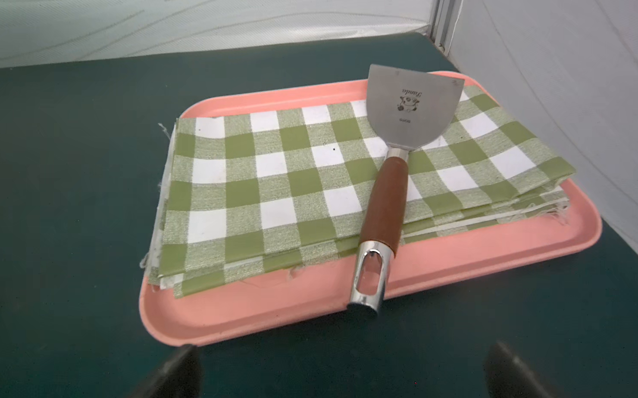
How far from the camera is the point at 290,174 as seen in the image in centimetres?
23.9

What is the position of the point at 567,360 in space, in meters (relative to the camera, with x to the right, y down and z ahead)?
(0.142, 0.087, 0.156)

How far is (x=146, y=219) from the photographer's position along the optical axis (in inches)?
8.94

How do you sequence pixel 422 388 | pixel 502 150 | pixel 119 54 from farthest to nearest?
pixel 119 54, pixel 502 150, pixel 422 388

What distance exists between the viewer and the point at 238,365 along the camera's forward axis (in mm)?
164

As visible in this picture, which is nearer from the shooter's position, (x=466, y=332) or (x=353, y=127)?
(x=466, y=332)

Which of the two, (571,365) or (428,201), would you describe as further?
(428,201)

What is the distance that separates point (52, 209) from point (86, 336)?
0.112m

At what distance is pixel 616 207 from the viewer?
24.1 centimetres

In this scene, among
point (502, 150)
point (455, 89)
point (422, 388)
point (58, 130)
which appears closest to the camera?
point (422, 388)

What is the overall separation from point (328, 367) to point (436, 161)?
0.172 metres

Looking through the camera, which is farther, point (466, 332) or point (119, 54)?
point (119, 54)

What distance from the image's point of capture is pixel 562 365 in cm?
15.5

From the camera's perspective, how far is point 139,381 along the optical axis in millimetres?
162

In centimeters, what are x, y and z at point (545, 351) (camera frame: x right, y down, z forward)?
(13.1, 8.3, 16.0)

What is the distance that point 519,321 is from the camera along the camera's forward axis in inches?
6.71

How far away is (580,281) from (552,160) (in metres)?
0.100

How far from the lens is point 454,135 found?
10.37 inches

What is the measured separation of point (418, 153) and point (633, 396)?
0.625 ft

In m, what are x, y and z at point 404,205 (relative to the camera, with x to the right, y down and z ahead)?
(0.060, 0.004, 0.195)

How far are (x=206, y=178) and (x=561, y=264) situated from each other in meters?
0.269

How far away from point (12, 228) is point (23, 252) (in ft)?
0.090

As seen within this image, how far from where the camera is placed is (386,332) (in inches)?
6.72
